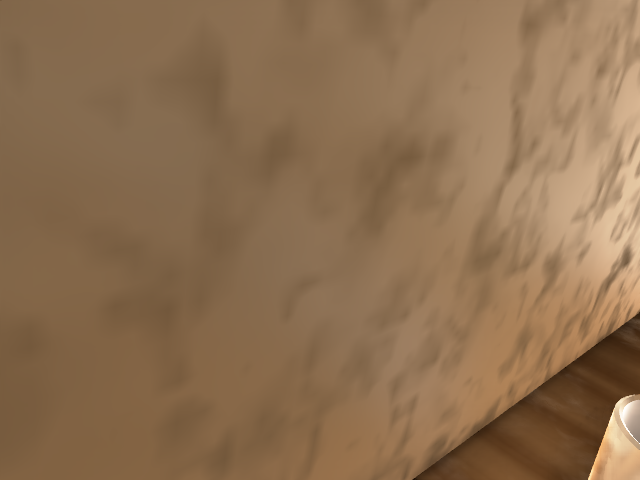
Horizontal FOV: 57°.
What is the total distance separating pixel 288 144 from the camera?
164 millimetres

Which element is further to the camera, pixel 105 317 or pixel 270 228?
pixel 270 228

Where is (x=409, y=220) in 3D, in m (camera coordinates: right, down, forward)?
(0.034, -0.007, 0.222)

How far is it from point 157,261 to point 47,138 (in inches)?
1.65

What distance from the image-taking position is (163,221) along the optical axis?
0.473 feet

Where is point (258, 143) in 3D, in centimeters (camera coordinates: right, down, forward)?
(-1.6, -2.6, 15.6)

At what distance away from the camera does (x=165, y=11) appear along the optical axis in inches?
4.91

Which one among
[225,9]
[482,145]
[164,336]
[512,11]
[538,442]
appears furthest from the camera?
[538,442]

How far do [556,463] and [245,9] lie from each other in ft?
1.064

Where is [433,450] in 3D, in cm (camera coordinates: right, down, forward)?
(6.3, 11.7, 32.6)

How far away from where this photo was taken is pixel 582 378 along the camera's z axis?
44.3cm

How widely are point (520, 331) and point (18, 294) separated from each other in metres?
0.298

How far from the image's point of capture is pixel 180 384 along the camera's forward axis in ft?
0.555

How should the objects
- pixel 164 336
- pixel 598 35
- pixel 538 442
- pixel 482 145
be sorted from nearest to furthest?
pixel 164 336
pixel 482 145
pixel 598 35
pixel 538 442

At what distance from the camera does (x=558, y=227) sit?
334 mm

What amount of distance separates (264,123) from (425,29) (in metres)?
0.069

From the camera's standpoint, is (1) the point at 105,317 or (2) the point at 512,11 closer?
(1) the point at 105,317

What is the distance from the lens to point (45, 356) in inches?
5.32

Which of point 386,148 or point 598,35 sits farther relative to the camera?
point 598,35

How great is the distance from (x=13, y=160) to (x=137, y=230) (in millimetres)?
33

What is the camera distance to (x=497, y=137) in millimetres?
246

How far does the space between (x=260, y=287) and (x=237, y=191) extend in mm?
34

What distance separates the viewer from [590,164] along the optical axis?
33.3 centimetres
